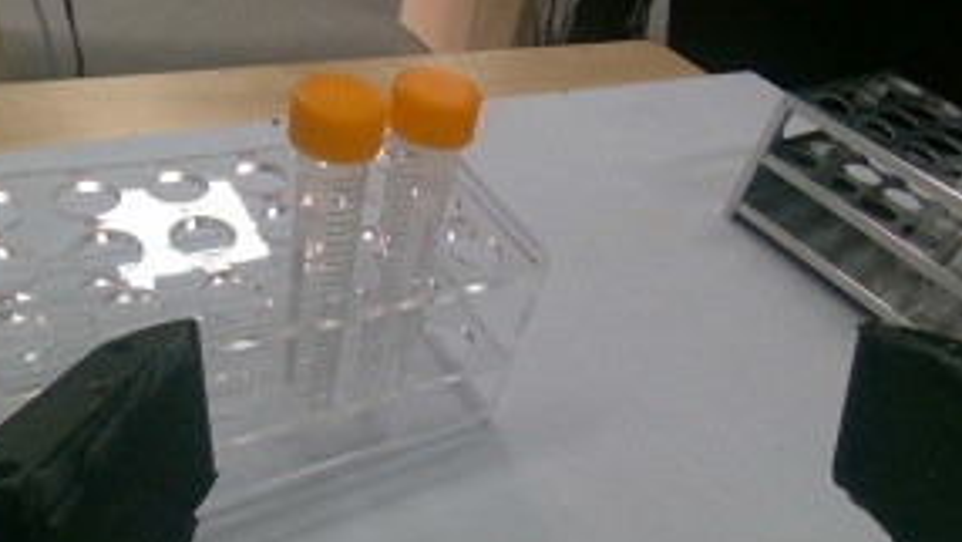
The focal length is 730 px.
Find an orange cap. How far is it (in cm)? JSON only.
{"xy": [341, 106], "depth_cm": 15.3}
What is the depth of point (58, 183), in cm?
19.7
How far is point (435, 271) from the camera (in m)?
0.203
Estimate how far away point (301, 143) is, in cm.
15.6
